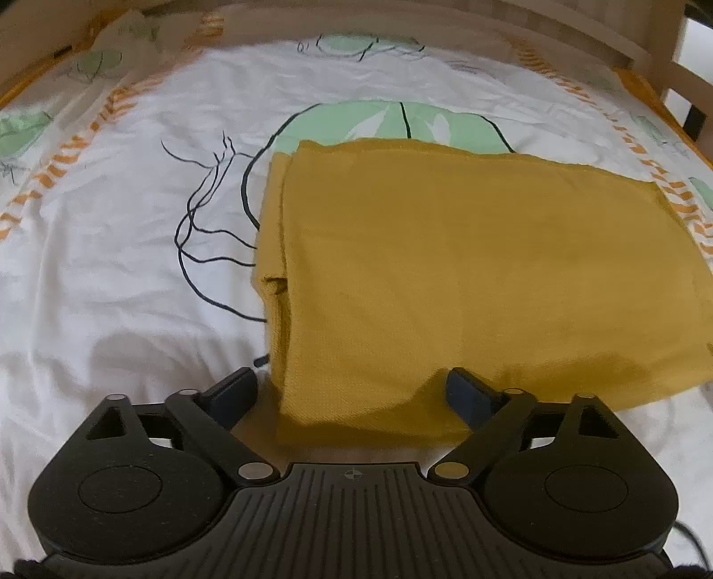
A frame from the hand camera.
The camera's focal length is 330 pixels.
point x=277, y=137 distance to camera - 252 mm
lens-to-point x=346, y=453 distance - 112 mm
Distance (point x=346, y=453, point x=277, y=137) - 245 mm
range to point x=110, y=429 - 67 mm
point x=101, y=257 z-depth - 162 mm
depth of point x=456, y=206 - 194 mm
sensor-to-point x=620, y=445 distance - 54 mm
